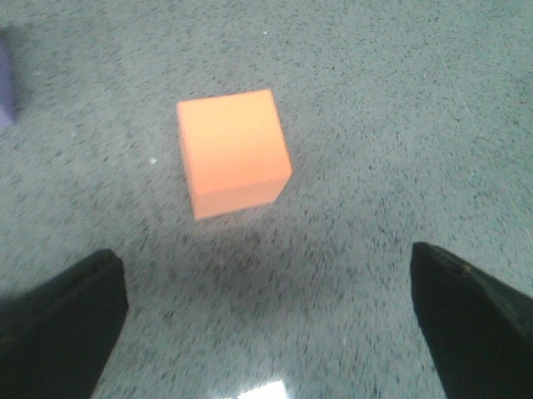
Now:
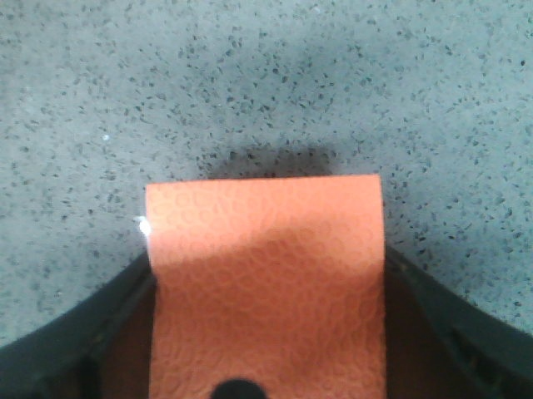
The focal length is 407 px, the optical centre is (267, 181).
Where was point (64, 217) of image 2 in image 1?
[105, 158]
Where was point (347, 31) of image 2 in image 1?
[246, 58]
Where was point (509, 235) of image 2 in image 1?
[339, 146]
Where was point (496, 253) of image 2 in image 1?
[334, 154]
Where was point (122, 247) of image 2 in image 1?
[141, 170]
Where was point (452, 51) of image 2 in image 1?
[299, 65]
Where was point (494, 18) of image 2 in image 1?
[316, 49]
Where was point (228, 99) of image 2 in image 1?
[189, 93]
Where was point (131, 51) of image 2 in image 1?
[133, 73]
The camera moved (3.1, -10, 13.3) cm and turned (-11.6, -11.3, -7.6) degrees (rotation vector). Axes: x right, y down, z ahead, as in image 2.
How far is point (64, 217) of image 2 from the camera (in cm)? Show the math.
Same point in image 1: (105, 158)
Lens distortion: small
With the camera's turn undone = (105, 158) rotated by (11.6, 11.3, 7.6) degrees = (198, 61)
Parallax in y = 61 - 217 = -156 px
Pixels from centre = 61 - 181 = -120 px
Depth = (focal length * move down - pixels from centre * move ahead) / parallax = (407 * (-10) - (-120) * 13.3) / (-156) = (-4070 - (-1596)) / (-156) = -2474 / (-156) = 15.9 cm
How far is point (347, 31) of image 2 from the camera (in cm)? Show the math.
Same point in image 1: (246, 58)
Lens distortion: small
With the camera's turn undone = (246, 58) rotated by (11.6, 11.3, 7.6) degrees = (353, -38)
Parallax in y = -38 - 31 = -69 px
Pixels from centre = -38 - 181 = -219 px
Depth = (focal length * move down - pixels from centre * move ahead) / parallax = (407 * (-10) - (-219) * 13.3) / (-69) = (-4070 - (-2912.7)) / (-69) = -1157.3 / (-69) = 16.8 cm
